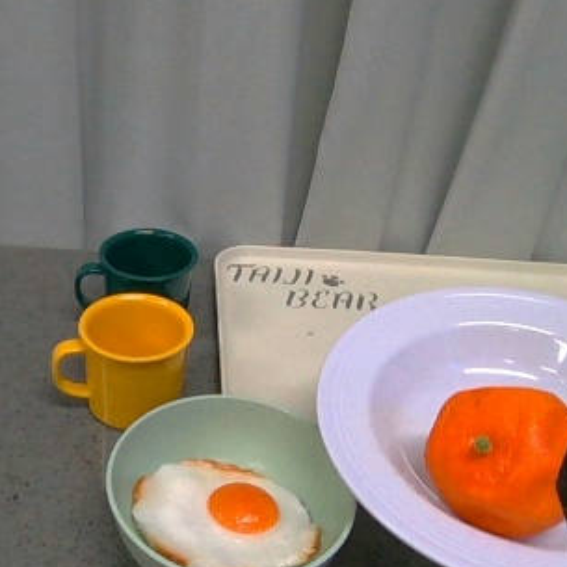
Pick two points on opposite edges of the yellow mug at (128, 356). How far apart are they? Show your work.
Actual size ≈ 9.3 cm
Endpoints: (90, 408), (171, 301)
Size in pixels = √((171 − 90)² + (408 − 301)²) = 134 px
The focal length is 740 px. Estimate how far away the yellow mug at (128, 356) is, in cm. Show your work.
Distance = focal length × actual size / size in pixels = 740 × 9.3 / 134 = 51.4 cm
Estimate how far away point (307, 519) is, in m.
0.42
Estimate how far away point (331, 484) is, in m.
0.42
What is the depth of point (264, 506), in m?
0.43
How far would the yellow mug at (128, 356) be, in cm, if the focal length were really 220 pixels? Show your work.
Distance = focal length × actual size / size in pixels = 220 × 9.3 / 134 = 15.3 cm
